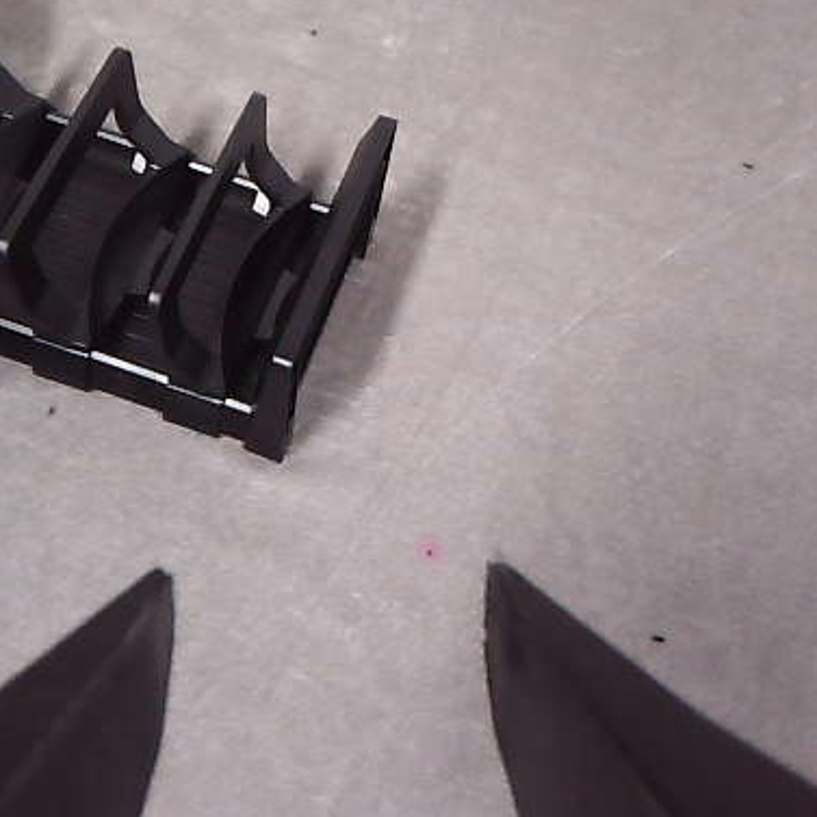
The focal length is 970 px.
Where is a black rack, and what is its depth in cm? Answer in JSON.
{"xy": [163, 280], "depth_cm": 33.3}
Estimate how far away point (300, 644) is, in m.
0.354
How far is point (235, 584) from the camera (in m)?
0.362
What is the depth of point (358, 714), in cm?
34.5
